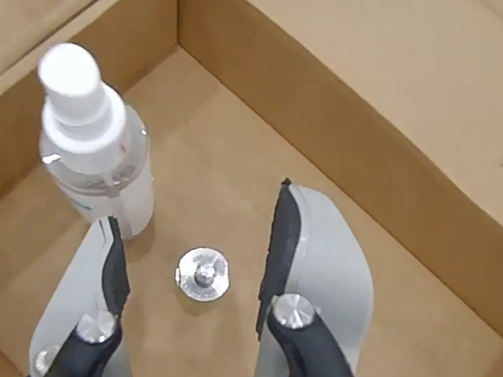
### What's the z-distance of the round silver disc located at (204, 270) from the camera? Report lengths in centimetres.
22.0

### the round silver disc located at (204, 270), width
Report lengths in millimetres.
28

